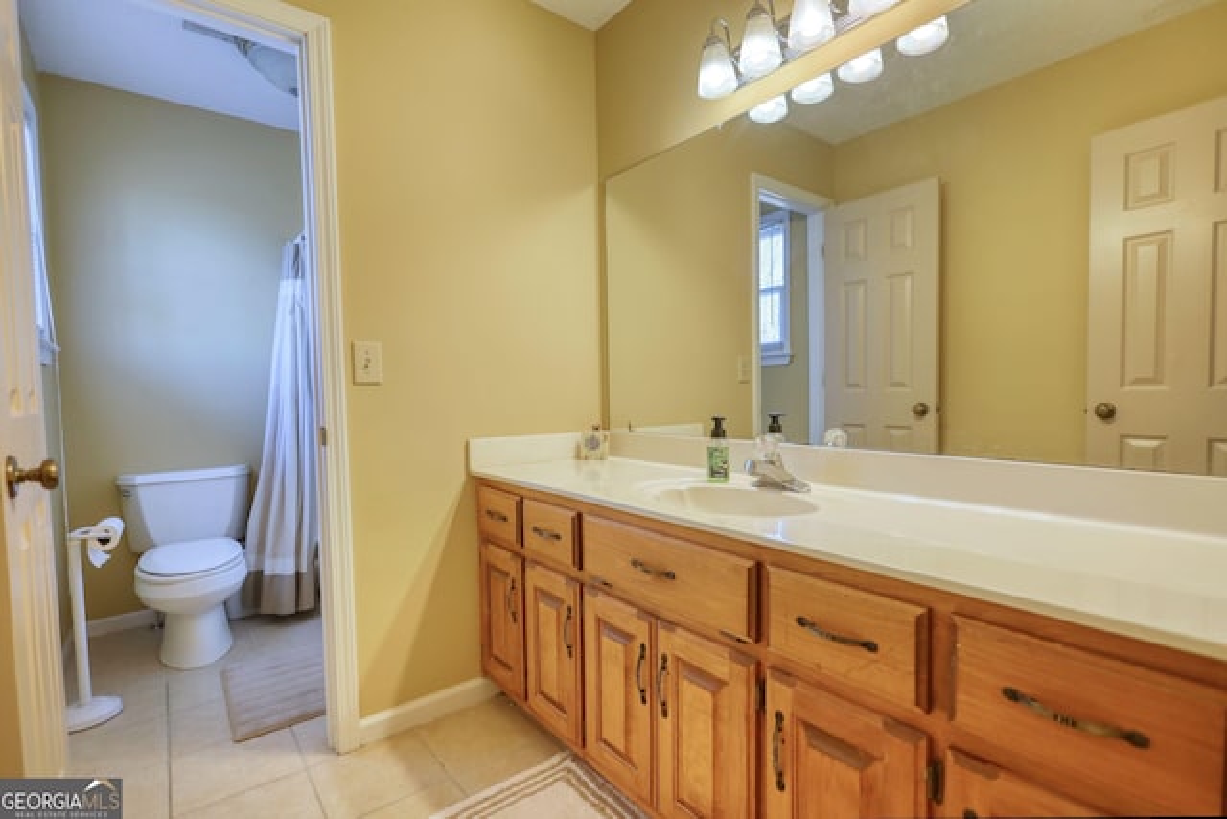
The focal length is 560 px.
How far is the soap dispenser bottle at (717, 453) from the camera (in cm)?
156.9
